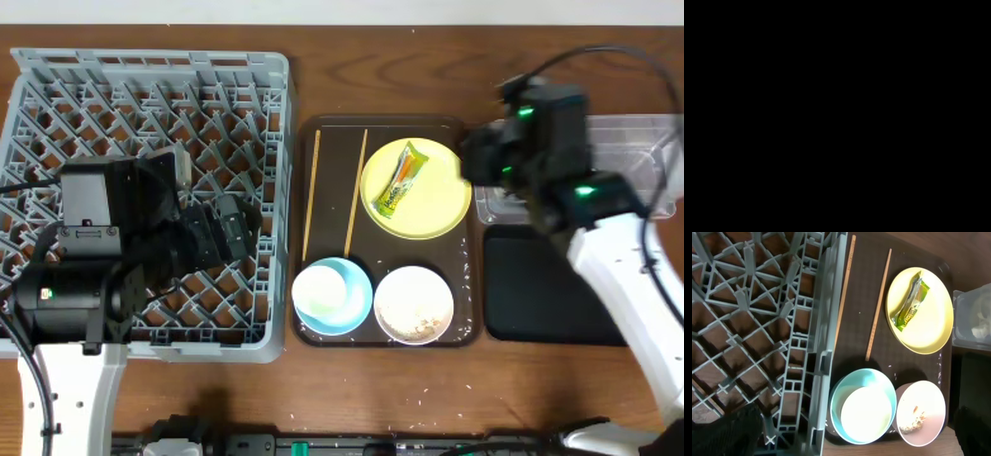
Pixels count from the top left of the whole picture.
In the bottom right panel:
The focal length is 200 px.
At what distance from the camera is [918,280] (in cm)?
41.3

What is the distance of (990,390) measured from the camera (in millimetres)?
513

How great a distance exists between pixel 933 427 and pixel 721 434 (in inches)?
16.32

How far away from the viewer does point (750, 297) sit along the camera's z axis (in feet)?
1.002

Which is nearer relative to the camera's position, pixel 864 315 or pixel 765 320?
pixel 765 320

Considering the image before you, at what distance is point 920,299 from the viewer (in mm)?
411

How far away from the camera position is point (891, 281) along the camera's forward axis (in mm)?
411

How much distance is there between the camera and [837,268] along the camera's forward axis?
266 millimetres

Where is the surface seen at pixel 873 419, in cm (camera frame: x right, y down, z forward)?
(4.9, 11.8, 31.1)

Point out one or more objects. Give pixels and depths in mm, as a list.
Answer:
- crumpled white tissue (984, 324): 415 mm

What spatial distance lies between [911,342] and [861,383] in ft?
0.535

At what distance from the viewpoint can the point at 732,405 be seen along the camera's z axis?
0.970ft

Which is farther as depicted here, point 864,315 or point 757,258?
point 864,315

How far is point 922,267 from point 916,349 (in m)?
0.190

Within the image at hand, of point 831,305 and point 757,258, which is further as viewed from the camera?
point 757,258

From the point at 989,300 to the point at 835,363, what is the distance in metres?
0.342

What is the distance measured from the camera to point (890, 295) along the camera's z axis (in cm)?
40.0

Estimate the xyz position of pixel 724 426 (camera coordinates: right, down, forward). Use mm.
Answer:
(-43, 31, 77)
